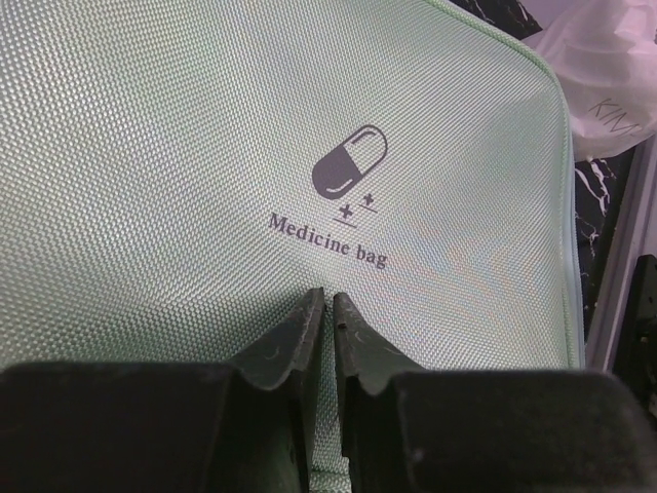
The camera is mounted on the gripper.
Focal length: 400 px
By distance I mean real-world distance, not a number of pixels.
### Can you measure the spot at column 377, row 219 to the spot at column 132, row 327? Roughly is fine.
Around 92mm

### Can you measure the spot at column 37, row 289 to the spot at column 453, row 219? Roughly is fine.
Around 152mm

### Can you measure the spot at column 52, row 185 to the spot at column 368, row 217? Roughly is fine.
Around 101mm

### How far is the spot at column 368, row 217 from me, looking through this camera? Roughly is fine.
Around 154mm

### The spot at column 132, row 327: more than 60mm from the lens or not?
Yes

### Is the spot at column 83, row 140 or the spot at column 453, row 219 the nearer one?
The spot at column 83, row 140

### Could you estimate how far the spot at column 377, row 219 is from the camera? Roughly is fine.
Around 156mm

